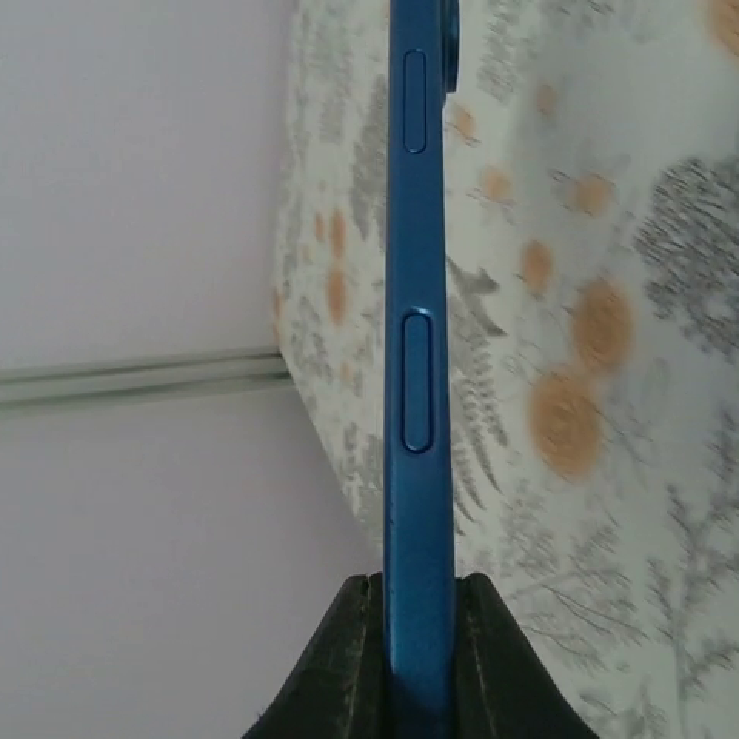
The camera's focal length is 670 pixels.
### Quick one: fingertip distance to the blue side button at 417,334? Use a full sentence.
The gap from the gripper tips to the blue side button at 417,334 is around 4.1 cm.

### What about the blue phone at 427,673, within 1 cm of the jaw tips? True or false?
false

